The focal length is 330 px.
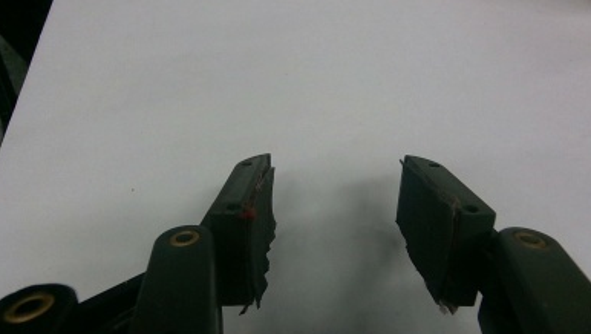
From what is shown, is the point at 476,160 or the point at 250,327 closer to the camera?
the point at 250,327

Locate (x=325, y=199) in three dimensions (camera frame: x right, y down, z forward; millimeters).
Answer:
(11, 12, 122)

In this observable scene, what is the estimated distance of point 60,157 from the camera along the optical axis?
0.140 metres

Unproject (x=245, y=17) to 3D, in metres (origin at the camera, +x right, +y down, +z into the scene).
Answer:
(-0.027, -0.082, 0.184)

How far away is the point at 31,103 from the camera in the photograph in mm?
158

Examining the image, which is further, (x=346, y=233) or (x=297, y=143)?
(x=297, y=143)

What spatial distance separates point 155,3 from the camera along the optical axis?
19.7 cm

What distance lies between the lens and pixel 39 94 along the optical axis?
0.161 m

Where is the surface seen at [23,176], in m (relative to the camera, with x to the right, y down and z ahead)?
(-0.109, 0.004, 0.136)

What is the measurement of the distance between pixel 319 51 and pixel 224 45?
0.161 ft

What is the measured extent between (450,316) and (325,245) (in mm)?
44

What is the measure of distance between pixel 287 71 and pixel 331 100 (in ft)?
0.092

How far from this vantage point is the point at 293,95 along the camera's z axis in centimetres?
15.0

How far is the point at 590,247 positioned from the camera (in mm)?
103

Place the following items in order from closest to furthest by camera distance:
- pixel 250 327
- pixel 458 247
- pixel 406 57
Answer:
1. pixel 458 247
2. pixel 250 327
3. pixel 406 57

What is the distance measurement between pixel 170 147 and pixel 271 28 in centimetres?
8.6

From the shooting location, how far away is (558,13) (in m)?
0.171

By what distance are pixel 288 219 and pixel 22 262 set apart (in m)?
0.093

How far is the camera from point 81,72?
0.167 meters

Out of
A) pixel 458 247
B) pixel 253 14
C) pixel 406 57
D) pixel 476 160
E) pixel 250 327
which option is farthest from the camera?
pixel 253 14

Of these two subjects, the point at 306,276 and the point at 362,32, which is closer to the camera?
the point at 306,276

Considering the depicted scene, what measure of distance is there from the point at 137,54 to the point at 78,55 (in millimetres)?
31

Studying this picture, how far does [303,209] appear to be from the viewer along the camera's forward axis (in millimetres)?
120
